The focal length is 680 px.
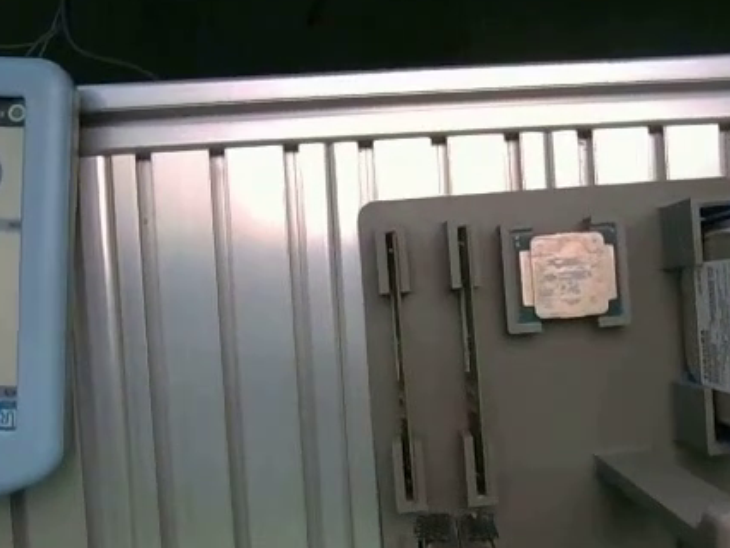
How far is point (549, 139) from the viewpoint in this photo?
0.369 meters

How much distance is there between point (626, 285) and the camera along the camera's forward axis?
0.341 meters

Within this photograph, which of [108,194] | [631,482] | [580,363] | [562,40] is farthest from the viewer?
[562,40]

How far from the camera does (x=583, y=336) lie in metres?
0.352

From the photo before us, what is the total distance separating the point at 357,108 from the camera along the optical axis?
14.78 inches

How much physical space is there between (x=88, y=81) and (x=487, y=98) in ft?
3.513

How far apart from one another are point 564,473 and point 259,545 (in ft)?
0.559

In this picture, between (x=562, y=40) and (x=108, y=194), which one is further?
(x=562, y=40)

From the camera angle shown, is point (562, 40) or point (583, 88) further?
point (562, 40)

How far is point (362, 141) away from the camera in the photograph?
376 mm

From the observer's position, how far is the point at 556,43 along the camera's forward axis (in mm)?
1192

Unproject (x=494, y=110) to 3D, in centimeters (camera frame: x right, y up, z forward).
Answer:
(7.2, 9.0, 37.2)

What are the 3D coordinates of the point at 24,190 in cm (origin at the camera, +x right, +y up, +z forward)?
(-16.9, 4.1, 35.0)

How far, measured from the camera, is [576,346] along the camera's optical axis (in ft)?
1.153

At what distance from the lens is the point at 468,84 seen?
37.1 cm

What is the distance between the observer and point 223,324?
1.224ft

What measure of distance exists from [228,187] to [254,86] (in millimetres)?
56

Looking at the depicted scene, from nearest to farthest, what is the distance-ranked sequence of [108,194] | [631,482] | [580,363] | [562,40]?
[631,482]
[580,363]
[108,194]
[562,40]

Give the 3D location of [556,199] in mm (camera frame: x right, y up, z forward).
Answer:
(103, 40, 358)

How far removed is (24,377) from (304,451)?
0.144 m

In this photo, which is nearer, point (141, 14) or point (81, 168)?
point (81, 168)

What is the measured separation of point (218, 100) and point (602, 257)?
221mm
